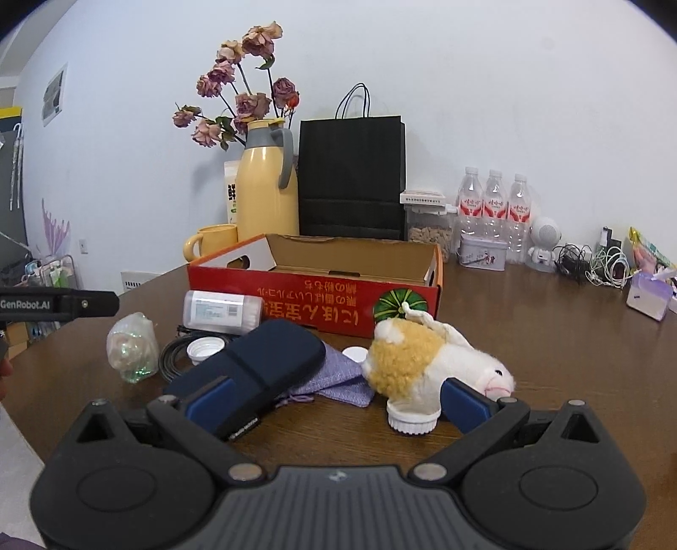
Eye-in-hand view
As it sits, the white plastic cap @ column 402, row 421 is 0.022 m tall.
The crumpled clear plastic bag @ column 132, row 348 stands 0.055 m high.
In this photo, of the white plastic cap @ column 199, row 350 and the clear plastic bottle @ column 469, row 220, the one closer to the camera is the white plastic cap.
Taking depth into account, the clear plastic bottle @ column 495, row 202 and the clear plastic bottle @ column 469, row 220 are 0.080 m apart.
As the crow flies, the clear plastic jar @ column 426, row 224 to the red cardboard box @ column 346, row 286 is 0.399 m.
